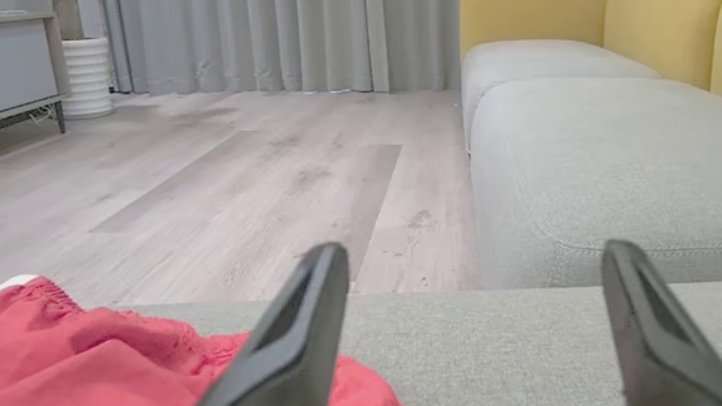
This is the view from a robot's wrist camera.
Prompt: Depth estimate for the surface at (128, 161), please.
Options: 8 ft | 4 ft | 2 ft
Response: 8 ft

Prompt: Which is nearest the camera out of the surface at (131, 54) and the surface at (552, 221)?
Options: the surface at (131, 54) | the surface at (552, 221)
Response: the surface at (552, 221)

Prompt: Say the depth of the surface at (290, 146).
Options: 5 ft | 8 ft
Response: 8 ft

Prompt: Depth of the surface at (350, 132) from the viewer?
Options: 4 ft | 9 ft
Response: 9 ft

Prompt: How far is the surface at (290, 146) away from the surface at (128, 161)?
Response: 2 ft

Prompt: What depth would a depth sensor at the camera report for the surface at (235, 192)?
Options: 7 ft | 3 ft
Response: 7 ft

